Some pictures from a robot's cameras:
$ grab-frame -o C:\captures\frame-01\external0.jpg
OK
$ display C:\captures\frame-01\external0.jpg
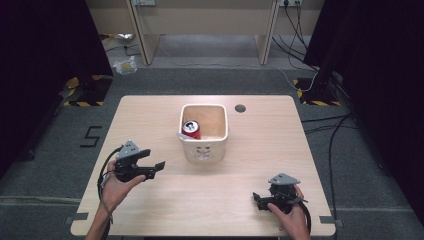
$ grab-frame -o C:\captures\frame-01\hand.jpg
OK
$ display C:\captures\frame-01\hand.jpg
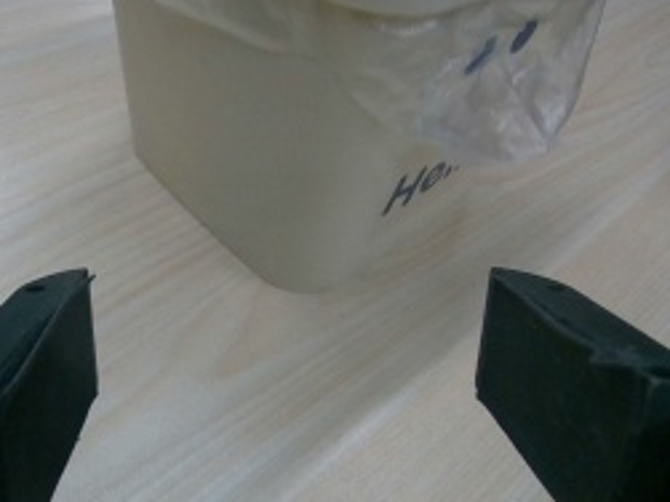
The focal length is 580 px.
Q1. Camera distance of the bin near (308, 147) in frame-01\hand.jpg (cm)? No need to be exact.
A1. 19 centimeters

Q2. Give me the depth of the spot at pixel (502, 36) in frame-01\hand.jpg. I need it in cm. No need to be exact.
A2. 19 centimeters

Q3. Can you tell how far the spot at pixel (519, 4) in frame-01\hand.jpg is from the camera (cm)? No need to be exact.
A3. 19 centimeters

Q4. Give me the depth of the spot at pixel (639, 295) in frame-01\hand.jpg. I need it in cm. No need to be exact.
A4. 30 centimeters

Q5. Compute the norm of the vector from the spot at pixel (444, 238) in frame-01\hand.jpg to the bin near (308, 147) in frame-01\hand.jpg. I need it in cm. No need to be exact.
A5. 12 centimeters

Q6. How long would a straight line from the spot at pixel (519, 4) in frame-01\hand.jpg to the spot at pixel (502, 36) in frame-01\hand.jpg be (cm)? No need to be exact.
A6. 1 centimeter

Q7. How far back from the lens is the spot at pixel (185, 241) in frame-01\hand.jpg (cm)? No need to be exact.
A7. 26 centimeters

